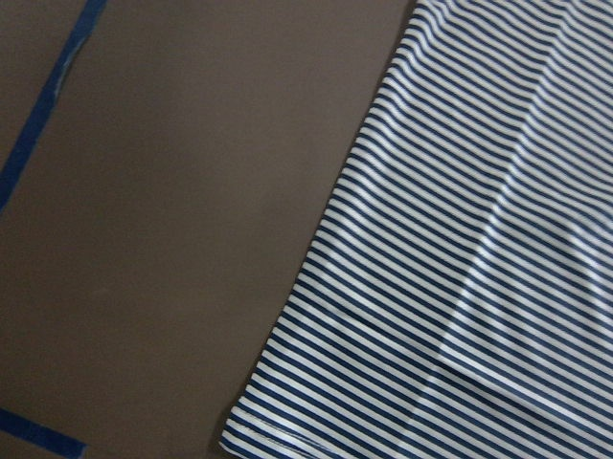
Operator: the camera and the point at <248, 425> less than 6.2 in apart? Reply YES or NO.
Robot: NO
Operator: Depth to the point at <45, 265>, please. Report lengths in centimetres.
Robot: 23.0 cm
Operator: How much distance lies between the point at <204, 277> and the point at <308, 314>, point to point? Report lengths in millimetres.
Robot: 58 mm
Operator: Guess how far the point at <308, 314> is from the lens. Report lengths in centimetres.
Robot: 23.5 cm
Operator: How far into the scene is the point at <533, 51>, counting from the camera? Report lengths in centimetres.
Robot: 25.9 cm
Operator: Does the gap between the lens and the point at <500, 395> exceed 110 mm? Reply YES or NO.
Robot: YES
